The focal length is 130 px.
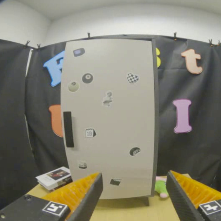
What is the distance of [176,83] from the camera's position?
0.921 m

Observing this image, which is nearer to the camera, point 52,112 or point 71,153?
point 71,153

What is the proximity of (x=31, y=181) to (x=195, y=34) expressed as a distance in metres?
2.239

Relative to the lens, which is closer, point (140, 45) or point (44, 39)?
point (140, 45)

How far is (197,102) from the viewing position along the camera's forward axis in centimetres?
88.2

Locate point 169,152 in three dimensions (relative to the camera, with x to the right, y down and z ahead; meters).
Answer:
(0.460, 0.381, 0.937)

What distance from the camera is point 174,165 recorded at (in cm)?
93.0

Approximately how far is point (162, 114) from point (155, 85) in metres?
0.557

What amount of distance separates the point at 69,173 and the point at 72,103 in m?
0.601

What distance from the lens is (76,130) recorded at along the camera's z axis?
452 millimetres

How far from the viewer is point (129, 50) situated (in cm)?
45.7

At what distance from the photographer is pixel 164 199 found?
1.853 ft

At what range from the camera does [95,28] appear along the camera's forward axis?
1.117 m

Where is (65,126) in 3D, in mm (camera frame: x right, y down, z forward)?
(-157, 59, 446)

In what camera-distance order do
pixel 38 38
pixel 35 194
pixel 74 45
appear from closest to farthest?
pixel 74 45 → pixel 35 194 → pixel 38 38

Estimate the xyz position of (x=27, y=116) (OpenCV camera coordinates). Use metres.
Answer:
(-0.761, 0.037, 1.051)

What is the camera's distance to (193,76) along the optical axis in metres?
0.903

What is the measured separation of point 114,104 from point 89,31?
1.142 metres

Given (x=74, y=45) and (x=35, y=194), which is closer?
(x=74, y=45)

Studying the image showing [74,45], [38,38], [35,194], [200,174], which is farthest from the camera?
[38,38]

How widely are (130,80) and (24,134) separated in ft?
3.510

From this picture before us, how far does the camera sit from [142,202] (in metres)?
0.567

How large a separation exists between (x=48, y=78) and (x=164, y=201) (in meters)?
1.376
